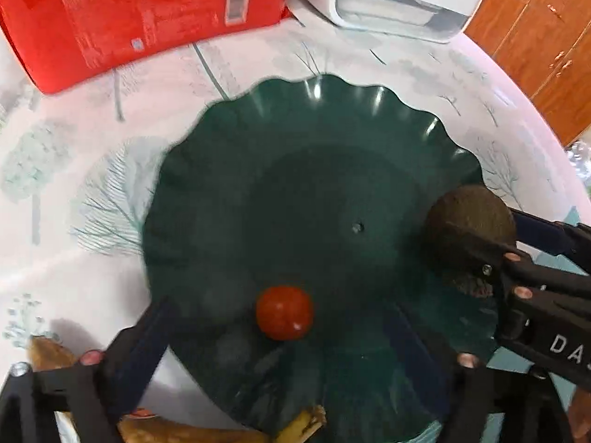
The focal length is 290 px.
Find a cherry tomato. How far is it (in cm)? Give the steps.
Position in the image: (284, 314)
Opposite edges: (256, 313), (313, 313)
Span in pixels = 313 - 256 = 57 px
True span ≈ 2.6 cm
Depth = focal length × true span / span in pixels = 290 × 2.6 / 57 = 13.2 cm
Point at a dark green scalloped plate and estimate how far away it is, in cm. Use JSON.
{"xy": [310, 186], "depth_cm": 17.6}
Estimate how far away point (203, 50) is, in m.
0.237
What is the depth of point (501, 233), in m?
0.122
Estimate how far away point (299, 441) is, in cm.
9.5
